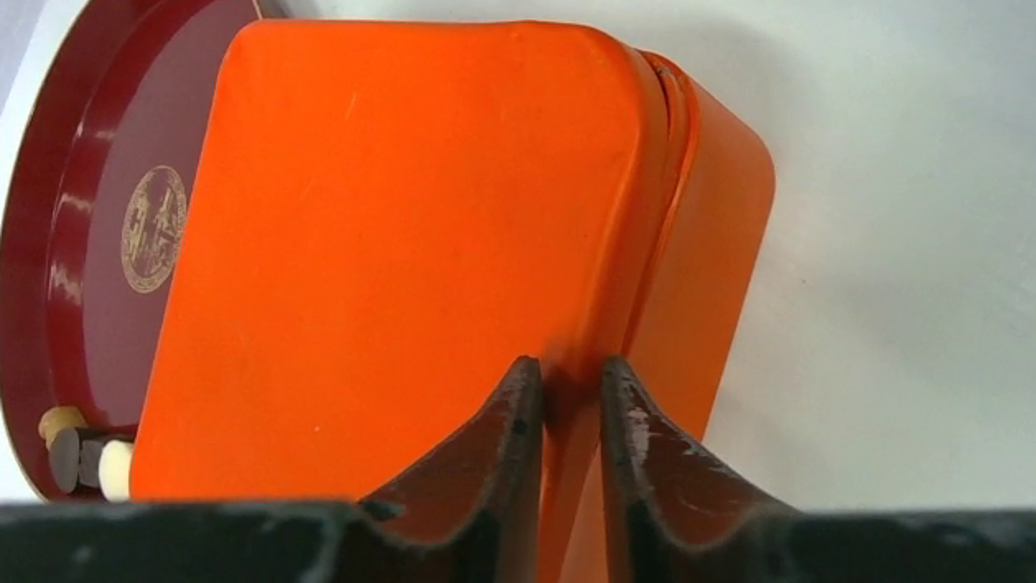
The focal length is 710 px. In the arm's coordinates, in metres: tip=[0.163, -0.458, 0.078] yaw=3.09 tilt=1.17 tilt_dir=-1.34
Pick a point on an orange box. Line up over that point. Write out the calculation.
Orange box: pixel (485, 196)
Spot straight below the gripper: (699, 384)
Offset right in the image ~ -0.018 m
Offset up in the image ~ 0.039 m
Image right, in the arm's axes = (cos(yaw), sin(yaw)) = (cos(3.09), sin(3.09)) = (-0.999, 0.052)
Image up, in the arm's axes = (-sin(yaw), cos(yaw)) = (-0.052, -0.999)
Move = offset right * image right + offset up * image up = -0.018 * (-0.999, 0.052) + 0.039 * (-0.052, -0.999) = (0.016, -0.040) m
New position = tip + move = (0.163, -0.458) + (0.016, -0.040) = (0.179, -0.498) m
Length of the move = sqrt(0.016**2 + (-0.040)**2) = 0.043 m
Lined up before moving (within 0.02 m)? 0.043 >= 0.02, so no
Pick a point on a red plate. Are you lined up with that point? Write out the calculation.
Red plate: pixel (116, 127)
Spot straight below the gripper: (699, 384)
Offset right in the image ~ -0.371 m
Offset up in the image ~ 0.169 m
Image right, in the arm's axes = (cos(yaw), sin(yaw)) = (cos(3.09), sin(3.09)) = (-0.999, 0.052)
Image up, in the arm's axes = (-sin(yaw), cos(yaw)) = (-0.052, -0.999)
Move = offset right * image right + offset up * image up = -0.371 * (-0.999, 0.052) + 0.169 * (-0.052, -0.999) = (0.362, -0.188) m
New position = tip + move = (0.163, -0.458) + (0.362, -0.188) = (0.525, -0.646) m
Length of the move = sqrt(0.362**2 + (-0.188)**2) = 0.408 m
Lined up (within 0.02 m)? 0.408 >= 0.02, so no
